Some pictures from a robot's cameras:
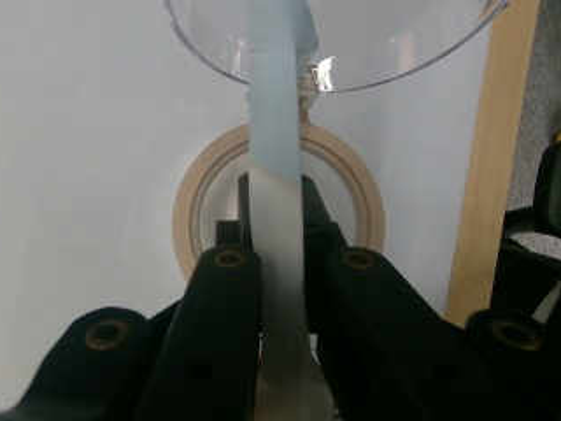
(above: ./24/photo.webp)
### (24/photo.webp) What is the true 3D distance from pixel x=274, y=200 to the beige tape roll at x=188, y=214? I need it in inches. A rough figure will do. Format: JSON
{"result_in": 2}

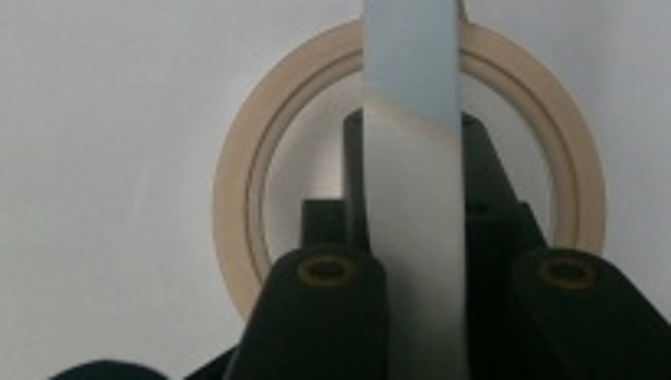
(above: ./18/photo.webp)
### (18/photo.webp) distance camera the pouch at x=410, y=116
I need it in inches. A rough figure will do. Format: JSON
{"result_in": 3}

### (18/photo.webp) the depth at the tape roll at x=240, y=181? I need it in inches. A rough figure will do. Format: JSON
{"result_in": 5}

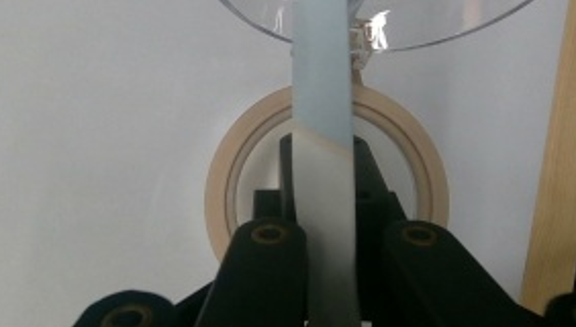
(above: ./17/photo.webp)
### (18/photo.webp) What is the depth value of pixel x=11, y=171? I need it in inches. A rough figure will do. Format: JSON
{"result_in": 9}

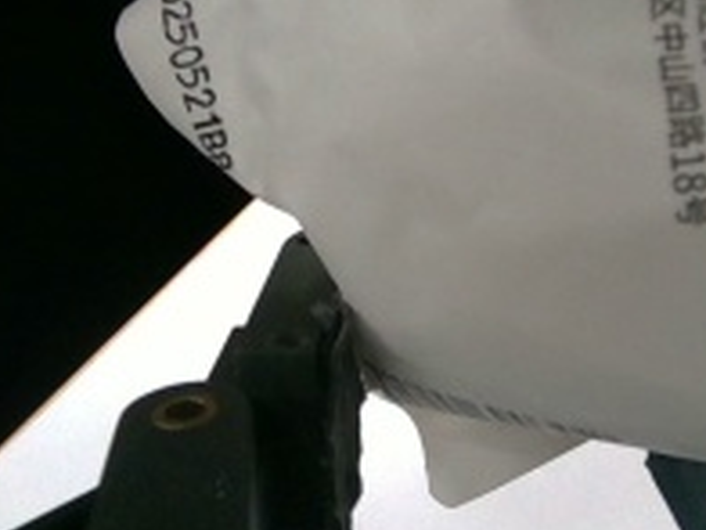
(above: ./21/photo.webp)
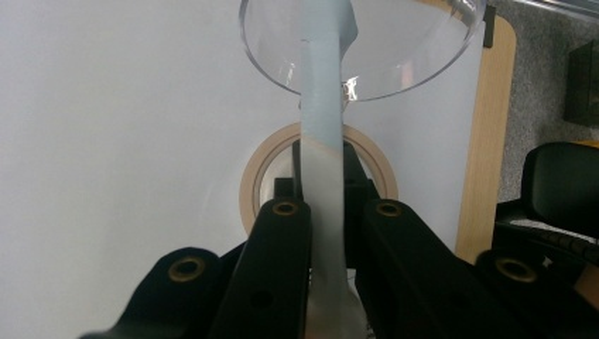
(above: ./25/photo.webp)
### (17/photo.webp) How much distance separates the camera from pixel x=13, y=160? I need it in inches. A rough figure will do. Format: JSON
{"result_in": 9}

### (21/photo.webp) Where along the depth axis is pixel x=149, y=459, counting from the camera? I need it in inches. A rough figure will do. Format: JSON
{"result_in": 3}

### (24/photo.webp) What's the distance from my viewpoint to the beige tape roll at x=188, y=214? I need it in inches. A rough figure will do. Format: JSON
{"result_in": 5}

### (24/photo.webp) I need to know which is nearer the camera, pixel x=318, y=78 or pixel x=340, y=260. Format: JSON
{"result": "pixel x=340, y=260"}

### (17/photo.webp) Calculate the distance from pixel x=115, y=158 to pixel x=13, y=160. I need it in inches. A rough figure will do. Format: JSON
{"result_in": 2}

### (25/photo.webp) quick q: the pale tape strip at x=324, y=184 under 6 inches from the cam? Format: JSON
{"result": true}

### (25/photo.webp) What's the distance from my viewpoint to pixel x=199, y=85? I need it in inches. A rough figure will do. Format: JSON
{"result_in": 10}

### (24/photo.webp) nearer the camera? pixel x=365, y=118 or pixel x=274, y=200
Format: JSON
{"result": "pixel x=274, y=200"}

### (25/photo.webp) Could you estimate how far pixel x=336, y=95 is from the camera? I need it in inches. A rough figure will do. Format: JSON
{"result_in": 4}

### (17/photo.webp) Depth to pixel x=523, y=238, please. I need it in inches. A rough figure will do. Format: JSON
{"result_in": 10}

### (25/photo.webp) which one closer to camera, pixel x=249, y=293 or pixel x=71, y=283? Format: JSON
{"result": "pixel x=249, y=293"}

